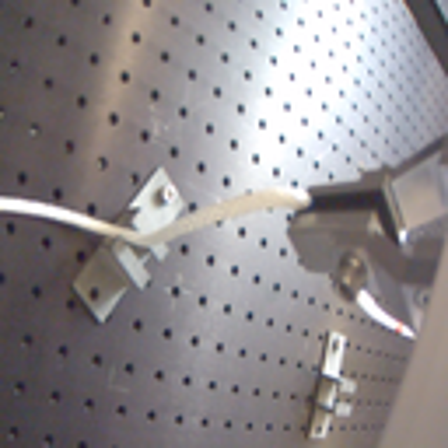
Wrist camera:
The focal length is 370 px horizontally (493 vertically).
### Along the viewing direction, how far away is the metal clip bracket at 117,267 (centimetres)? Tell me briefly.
Close to 22.6 cm.

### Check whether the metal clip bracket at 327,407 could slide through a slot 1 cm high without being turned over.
No

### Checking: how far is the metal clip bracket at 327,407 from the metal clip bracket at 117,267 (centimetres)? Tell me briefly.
Roughly 23.8 cm.

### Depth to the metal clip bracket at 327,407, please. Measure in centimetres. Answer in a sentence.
It's roughly 34.5 cm from the lens.

